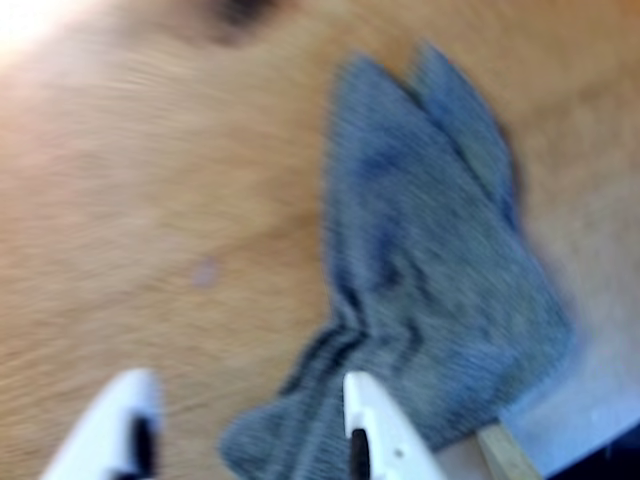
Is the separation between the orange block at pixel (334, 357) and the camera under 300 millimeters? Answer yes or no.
No orange block in this image.
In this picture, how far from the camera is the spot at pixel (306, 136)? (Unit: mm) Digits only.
202
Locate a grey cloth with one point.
(429, 269)
